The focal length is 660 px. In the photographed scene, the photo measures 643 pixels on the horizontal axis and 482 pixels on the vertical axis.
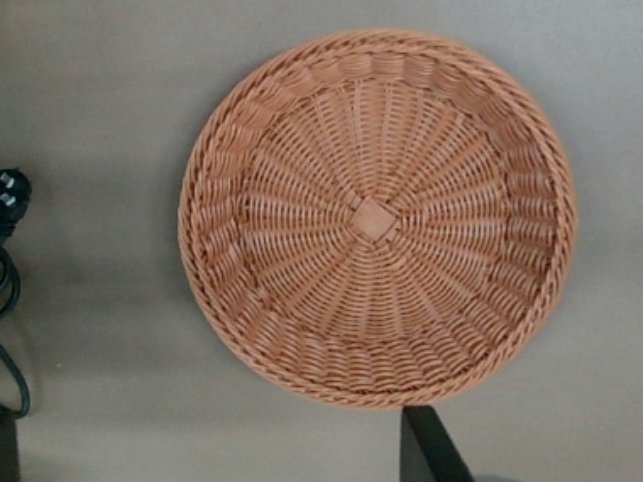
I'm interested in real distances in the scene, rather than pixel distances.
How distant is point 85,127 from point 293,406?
0.994 feet

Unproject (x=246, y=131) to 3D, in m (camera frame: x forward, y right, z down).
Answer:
(0.489, -0.057, -0.083)

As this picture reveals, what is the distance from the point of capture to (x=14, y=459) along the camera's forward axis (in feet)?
0.462

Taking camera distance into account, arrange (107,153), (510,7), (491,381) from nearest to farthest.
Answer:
(510,7), (107,153), (491,381)

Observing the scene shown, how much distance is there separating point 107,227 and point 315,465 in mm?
289

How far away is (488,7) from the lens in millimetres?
493

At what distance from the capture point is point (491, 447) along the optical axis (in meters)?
0.611

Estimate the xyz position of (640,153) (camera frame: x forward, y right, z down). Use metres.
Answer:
(0.528, 0.254, -0.071)

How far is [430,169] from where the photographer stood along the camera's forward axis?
0.517 metres

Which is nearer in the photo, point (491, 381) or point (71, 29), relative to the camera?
point (71, 29)

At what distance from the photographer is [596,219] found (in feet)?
1.789

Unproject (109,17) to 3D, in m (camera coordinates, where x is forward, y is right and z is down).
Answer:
(0.496, -0.166, -0.175)

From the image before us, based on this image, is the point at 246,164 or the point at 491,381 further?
the point at 491,381

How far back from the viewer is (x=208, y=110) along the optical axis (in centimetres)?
51.7

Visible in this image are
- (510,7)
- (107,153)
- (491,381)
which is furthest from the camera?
(491,381)

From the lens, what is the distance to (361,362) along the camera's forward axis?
549 millimetres

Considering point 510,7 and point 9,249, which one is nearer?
point 510,7

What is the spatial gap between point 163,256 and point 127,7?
0.671 feet

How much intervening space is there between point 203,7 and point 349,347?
0.979 feet

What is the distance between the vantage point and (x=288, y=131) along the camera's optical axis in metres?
0.507

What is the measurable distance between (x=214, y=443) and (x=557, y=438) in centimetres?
31.1

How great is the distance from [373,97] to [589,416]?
347 millimetres

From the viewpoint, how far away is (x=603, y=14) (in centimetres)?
49.5
